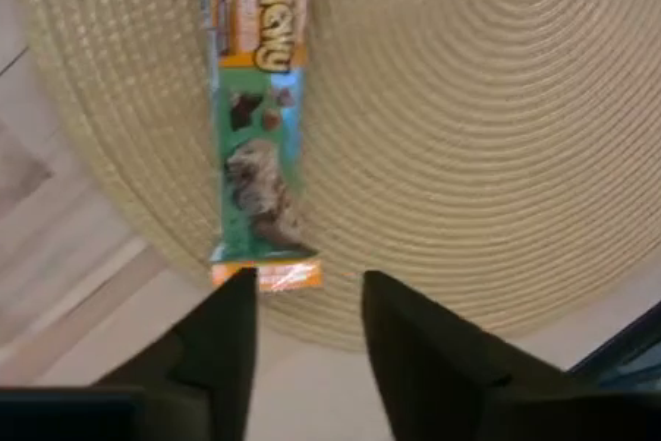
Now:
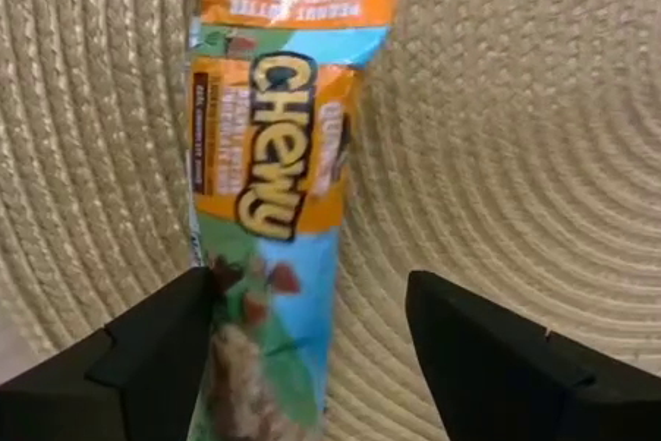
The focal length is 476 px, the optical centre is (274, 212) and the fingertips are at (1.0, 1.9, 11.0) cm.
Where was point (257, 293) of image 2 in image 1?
[273, 107]
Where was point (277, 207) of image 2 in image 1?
[280, 53]
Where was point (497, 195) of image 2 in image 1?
[394, 59]
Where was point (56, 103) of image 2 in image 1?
[117, 10]
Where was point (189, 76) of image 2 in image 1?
out of view
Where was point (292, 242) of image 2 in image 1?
[288, 74]
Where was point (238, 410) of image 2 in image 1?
[263, 194]
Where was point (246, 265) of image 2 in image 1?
[264, 92]
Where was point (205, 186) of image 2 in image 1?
[231, 50]
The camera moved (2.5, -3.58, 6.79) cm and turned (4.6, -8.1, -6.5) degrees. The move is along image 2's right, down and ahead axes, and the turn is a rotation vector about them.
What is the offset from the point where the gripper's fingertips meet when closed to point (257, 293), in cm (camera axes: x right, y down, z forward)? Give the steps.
Match in image 1: (273, 107)
Lens distortion: small
Without the rotation = (273, 107) rotated by (-4.6, 8.1, 6.5) degrees = (350, 150)
Shift in y = 150 − 293 = -143 px
Pixels from centre = 150 − 212 = -62 px
Depth = (focal length × move down − pixels from centre × move ahead) ÷ shift = (476 × (-3.58) − (-62) × 6.79) ÷ (-143) = (-1704.08 − (-420.98)) ÷ (-143) = -1283.1 ÷ (-143) = 9.0 cm
Right of the camera = (x − centre x) × depth ÷ focal length = (257 − 274) × 9.0 ÷ 476 = -0.3 cm
Down from the camera = (y − centre y) × depth ÷ focal length = (293 − 212) × 9.0 ÷ 476 = 1.5 cm
Offset = (right, down, depth) − fingertips = (-0.3, 1.5, 9.0) − (1.0, 1.9, 11.0) = (-1.3, -0.4, -2.0) cm
Would the fingertips close on that exact spot? maybe
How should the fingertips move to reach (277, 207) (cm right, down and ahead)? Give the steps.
Match in image 1: (280, 53)
Lens distortion: small
Without the rotation = (280, 53) rotated by (-4.6, 8.1, 6.5) degrees = (363, 98)
Shift in y = 98 − 207 = -109 px
Pixels from centre = 98 − 212 = -114 px
Depth = (focal length × move down − pixels from centre × move ahead) ÷ shift = (476 × (-3.58) − (-114) × 6.79) ÷ (-109) = (-1704.08 − (-774.06)) ÷ (-109) = -930.02 ÷ (-109) = 8.5 cm
Right of the camera = (x − centre x) × depth ÷ focal length = (277 − 274) × 8.5 ÷ 476 = 0.1 cm
Down from the camera = (y − centre y) × depth ÷ focal length = (207 − 212) × 8.5 ÷ 476 = -0.1 cm
Offset = (right, down, depth) − fingertips = (0.1, -0.1, 8.5) − (1.0, 1.9, 11.0) = (-0.9, -2.0, -2.5) cm
Would the fingertips close on that exact spot? no
